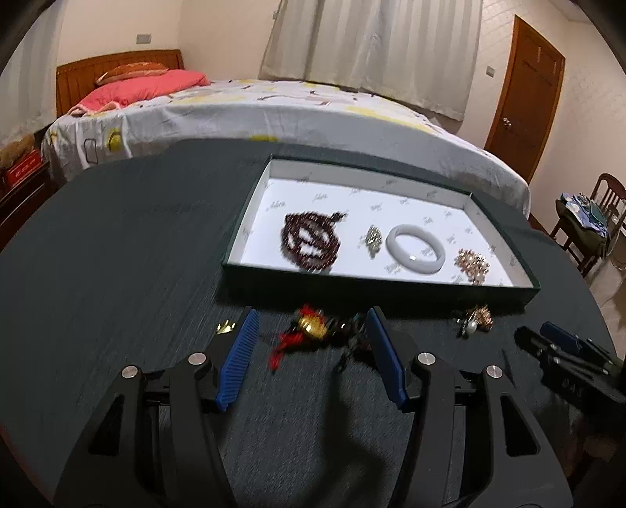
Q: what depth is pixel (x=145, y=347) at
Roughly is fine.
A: 128 mm
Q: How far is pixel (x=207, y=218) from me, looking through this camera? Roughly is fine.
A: 240 mm
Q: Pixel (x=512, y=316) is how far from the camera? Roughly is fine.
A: 190 mm
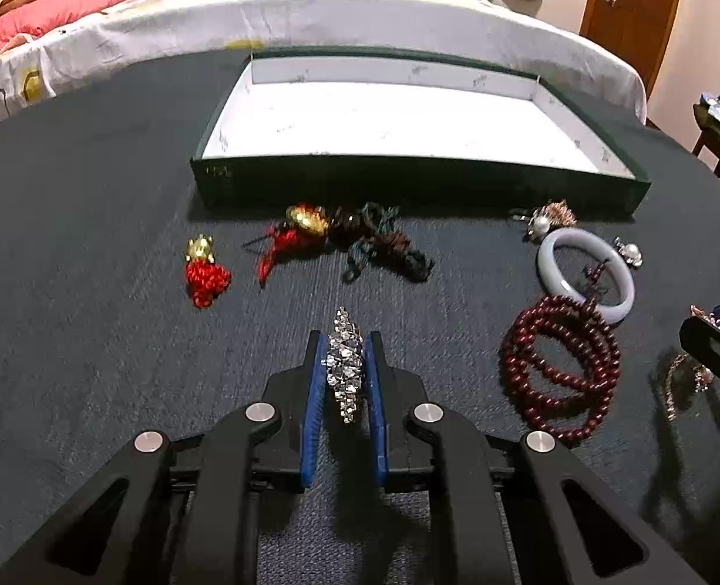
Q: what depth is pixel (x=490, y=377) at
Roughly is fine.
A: 147 mm
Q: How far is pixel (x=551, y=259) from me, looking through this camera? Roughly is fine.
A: 179 mm
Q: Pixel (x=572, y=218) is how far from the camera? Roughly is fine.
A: 208 mm
